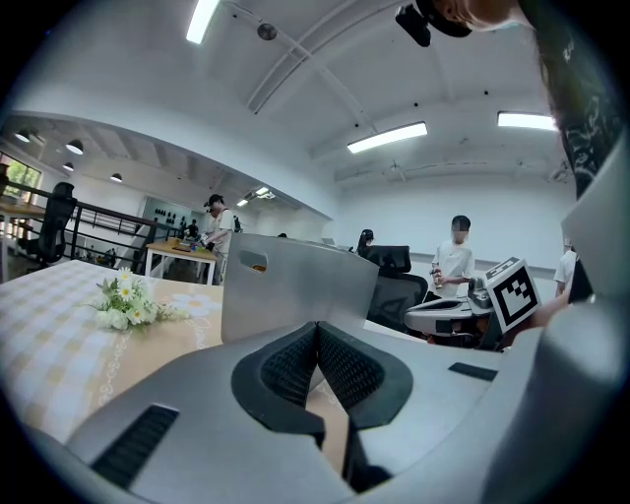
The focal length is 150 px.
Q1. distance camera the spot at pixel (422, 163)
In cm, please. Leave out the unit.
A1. 260.9

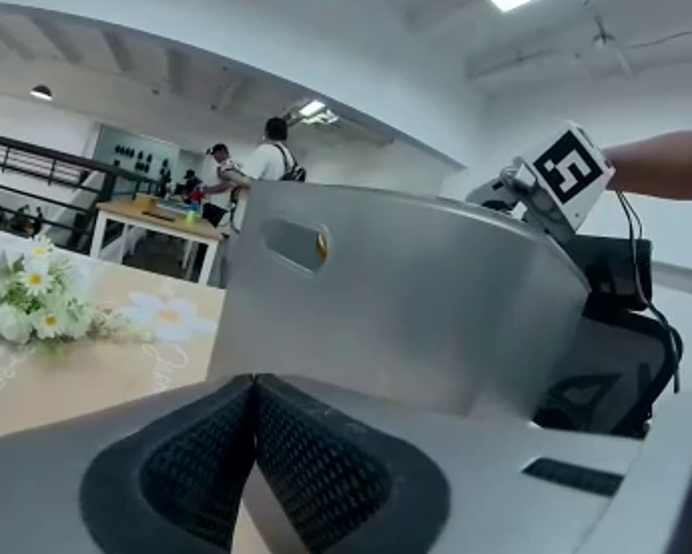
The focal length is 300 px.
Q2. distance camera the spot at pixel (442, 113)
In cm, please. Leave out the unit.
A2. 345.9

